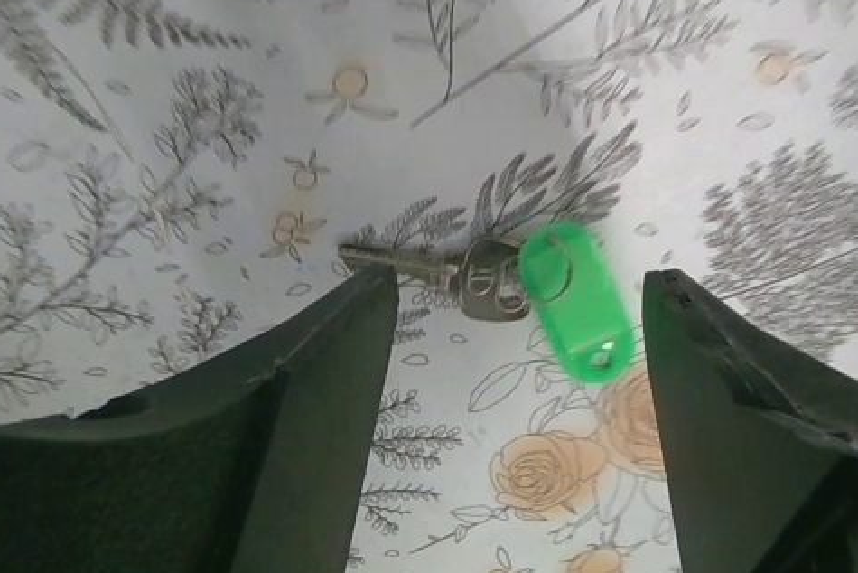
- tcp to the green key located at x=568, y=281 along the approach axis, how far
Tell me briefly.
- Approx. 20 mm.
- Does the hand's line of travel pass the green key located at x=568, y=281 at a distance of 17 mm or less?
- no
